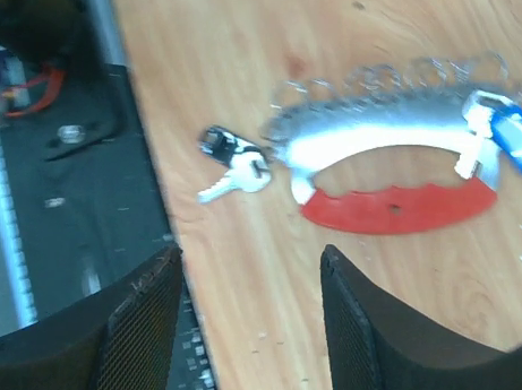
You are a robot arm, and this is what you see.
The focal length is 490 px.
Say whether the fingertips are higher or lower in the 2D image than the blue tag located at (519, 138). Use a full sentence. In the 2D image, the fingertips appear lower than the blue tag located at (519, 138).
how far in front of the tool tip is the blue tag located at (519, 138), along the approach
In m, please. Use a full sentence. Looking down the gripper's axis, the fingertips are behind the blue tag located at (519, 138) by 0.125 m.
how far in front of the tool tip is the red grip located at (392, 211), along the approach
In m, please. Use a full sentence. Looking down the gripper's axis, the fingertips are behind the red grip located at (392, 211) by 0.106 m.
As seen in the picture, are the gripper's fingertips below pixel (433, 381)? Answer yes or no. No.
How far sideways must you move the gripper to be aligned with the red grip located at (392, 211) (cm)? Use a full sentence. Centering the tool tip on the red grip located at (392, 211) calls for a sideways translation of 8.2 cm to the right.
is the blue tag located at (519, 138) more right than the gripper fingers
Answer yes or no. yes
